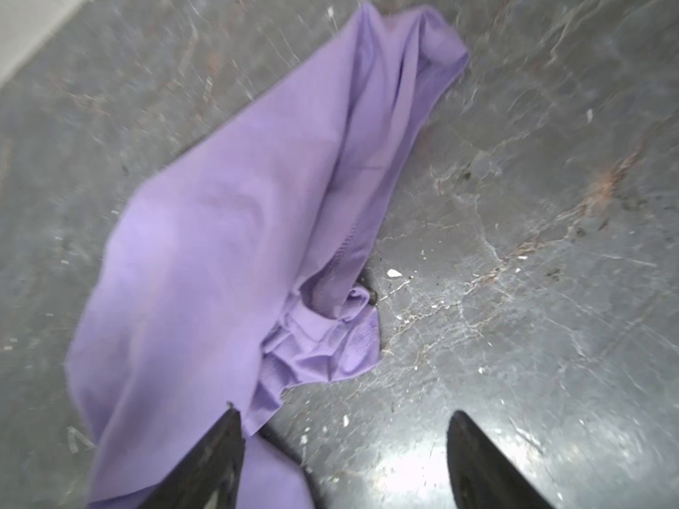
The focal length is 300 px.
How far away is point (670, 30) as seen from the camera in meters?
0.148

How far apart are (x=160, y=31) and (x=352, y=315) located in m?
0.286

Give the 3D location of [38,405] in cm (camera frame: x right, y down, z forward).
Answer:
(-32.6, 15.3, 33.8)

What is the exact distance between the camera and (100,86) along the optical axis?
29.7cm

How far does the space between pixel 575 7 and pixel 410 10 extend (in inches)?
3.60

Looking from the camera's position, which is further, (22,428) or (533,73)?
(22,428)

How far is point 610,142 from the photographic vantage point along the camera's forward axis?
6.20 inches

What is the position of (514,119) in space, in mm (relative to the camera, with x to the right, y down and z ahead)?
(102, -74, 173)

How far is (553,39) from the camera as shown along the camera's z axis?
6.53 inches

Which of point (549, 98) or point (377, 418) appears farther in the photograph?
point (377, 418)

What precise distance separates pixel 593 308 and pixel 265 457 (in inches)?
8.99

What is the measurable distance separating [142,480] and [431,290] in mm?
236

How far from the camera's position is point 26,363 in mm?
345

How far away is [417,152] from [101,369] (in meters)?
0.286

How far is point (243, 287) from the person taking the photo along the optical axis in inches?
7.45

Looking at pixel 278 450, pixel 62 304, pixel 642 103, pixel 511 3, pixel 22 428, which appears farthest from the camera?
pixel 22 428

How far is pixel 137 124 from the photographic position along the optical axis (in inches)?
11.02

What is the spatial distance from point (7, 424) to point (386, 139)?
510 millimetres

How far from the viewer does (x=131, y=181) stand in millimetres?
283

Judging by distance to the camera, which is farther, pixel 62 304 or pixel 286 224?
pixel 62 304

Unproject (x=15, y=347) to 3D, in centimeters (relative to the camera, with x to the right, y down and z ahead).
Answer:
(-36.6, 9.8, 35.2)

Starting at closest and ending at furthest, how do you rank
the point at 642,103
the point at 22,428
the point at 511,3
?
the point at 642,103, the point at 511,3, the point at 22,428

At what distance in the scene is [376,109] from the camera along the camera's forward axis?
0.623 feet
